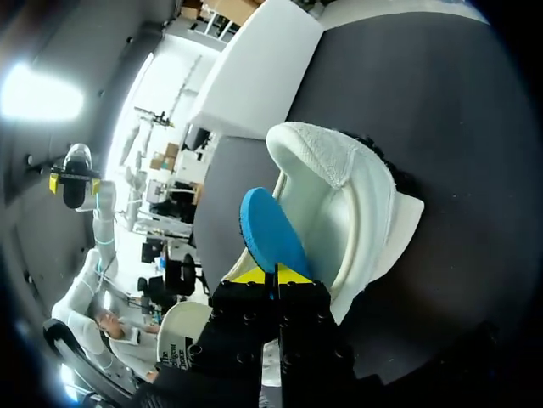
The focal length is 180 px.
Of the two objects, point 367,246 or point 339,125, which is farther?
point 339,125

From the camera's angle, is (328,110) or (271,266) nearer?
(271,266)

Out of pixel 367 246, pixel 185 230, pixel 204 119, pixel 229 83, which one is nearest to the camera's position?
pixel 367 246

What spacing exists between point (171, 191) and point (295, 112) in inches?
171.38

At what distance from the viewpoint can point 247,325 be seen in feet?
0.206

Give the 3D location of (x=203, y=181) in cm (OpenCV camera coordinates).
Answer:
(-143.0, -38.3, 354.6)

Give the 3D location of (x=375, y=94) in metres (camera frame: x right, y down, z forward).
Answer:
(0.121, -0.123, 0.158)

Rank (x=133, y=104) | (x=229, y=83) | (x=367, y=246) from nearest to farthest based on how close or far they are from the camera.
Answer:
(x=367, y=246), (x=229, y=83), (x=133, y=104)

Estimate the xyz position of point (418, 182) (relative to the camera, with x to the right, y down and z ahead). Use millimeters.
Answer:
(124, -15, 114)

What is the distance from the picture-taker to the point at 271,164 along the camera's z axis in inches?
11.80

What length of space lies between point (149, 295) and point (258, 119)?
2731mm

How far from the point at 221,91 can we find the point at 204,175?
3.582 metres

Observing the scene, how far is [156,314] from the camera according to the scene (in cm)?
315.4

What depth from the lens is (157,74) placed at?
2733mm

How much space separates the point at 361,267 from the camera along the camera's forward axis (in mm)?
92

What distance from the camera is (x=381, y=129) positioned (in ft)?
0.494

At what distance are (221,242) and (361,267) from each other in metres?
0.360

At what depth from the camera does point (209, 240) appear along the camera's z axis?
0.475m

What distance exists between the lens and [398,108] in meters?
0.134

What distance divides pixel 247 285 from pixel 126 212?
75.71 inches

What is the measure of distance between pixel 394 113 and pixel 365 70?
0.294ft

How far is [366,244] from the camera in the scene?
0.302 feet
